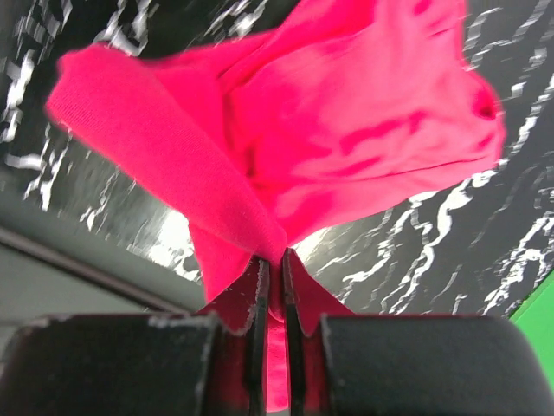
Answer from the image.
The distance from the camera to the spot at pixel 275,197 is 27.3 cm.
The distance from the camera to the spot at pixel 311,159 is 26.8 cm.
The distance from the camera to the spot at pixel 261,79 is 24.2 cm.
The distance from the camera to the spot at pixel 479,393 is 2.9 cm.
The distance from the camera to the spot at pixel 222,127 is 24.8 cm.
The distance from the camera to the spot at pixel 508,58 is 31.1 cm.
